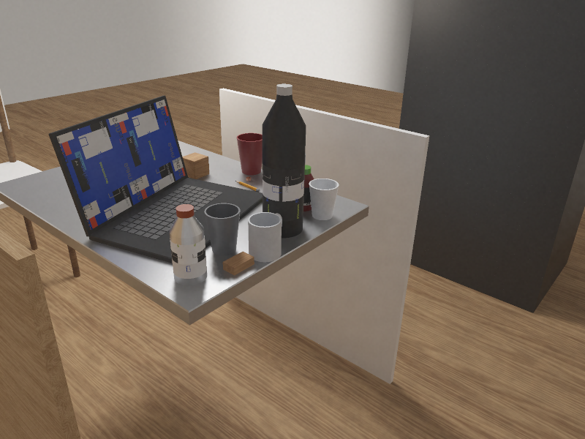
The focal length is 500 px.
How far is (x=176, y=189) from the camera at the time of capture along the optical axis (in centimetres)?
124.7

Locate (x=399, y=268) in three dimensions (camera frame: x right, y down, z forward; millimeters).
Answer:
(328, 151, 1532)

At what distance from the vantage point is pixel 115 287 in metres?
2.209

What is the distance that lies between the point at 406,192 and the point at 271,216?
0.566 meters

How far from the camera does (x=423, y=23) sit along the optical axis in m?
1.984

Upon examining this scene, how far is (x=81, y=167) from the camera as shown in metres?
1.016

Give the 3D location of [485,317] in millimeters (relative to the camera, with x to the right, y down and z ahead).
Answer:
(797, 407, 2067)

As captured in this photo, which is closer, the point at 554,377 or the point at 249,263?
the point at 249,263

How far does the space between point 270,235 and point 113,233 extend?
13.56 inches

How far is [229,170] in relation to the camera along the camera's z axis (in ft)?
4.612

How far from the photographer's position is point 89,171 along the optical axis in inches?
40.70

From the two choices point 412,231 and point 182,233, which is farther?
point 412,231

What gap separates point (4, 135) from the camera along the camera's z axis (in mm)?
2208

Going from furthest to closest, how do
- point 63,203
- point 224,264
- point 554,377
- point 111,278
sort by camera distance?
point 111,278 > point 554,377 > point 63,203 > point 224,264

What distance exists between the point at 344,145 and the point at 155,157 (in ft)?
1.895

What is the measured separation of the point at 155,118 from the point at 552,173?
1.454 m

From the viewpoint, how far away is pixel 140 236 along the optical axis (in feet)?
3.387
